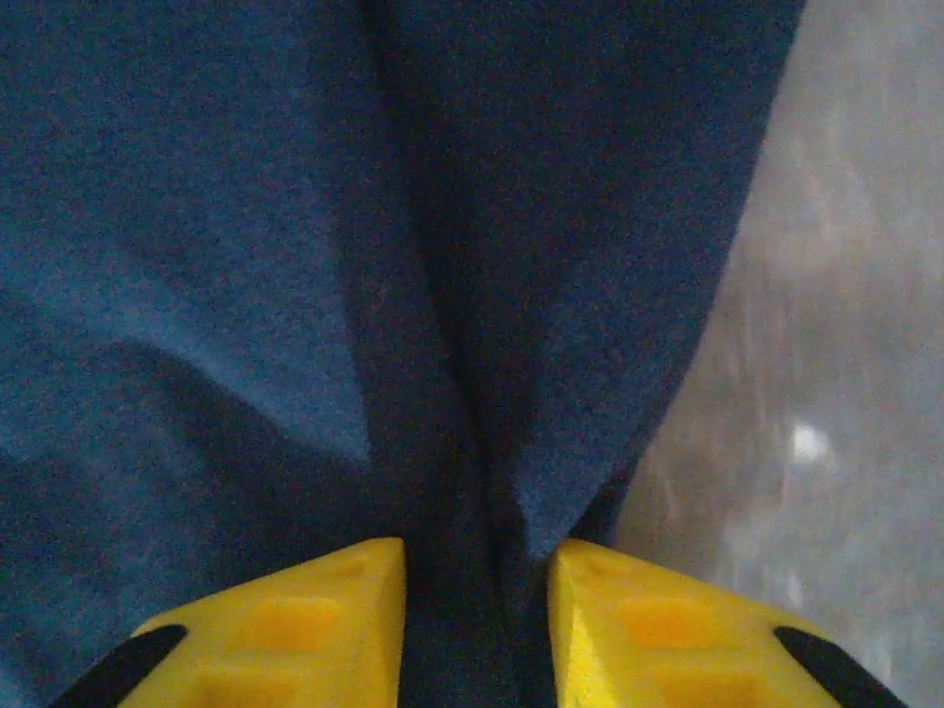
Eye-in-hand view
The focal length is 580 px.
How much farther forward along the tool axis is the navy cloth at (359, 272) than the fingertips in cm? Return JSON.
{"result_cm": 0.9}
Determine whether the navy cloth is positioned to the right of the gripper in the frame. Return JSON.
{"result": false}
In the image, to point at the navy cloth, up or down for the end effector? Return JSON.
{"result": "up"}
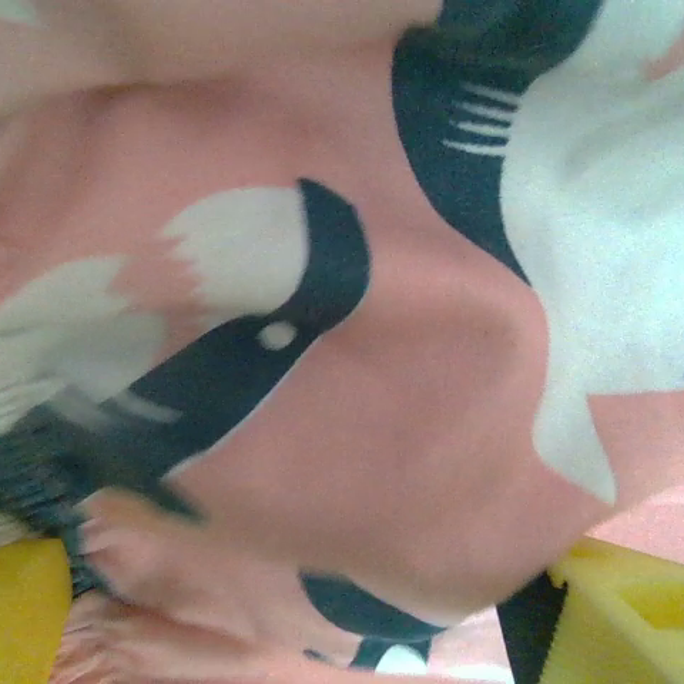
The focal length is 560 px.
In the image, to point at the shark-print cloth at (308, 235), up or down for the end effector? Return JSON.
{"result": "up"}
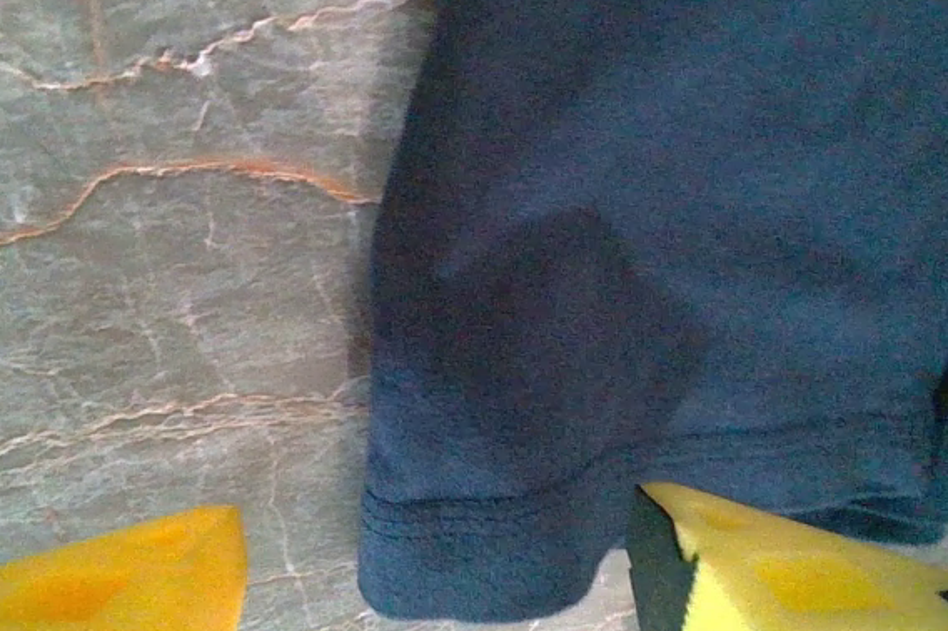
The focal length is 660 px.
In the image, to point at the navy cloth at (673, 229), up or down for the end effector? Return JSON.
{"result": "up"}
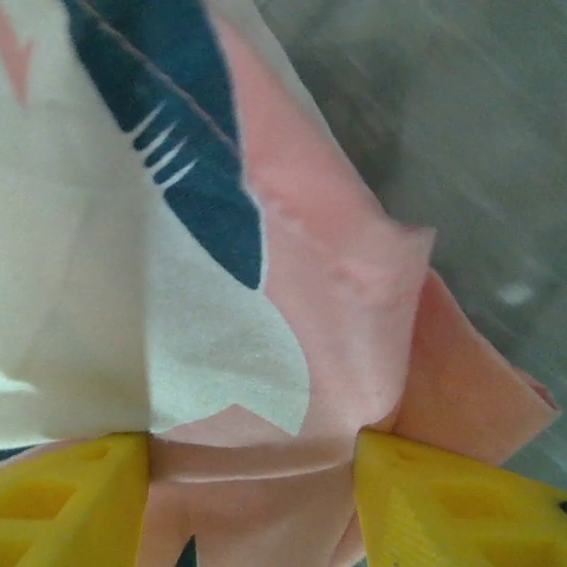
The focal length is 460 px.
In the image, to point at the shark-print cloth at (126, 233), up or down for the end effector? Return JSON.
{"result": "up"}
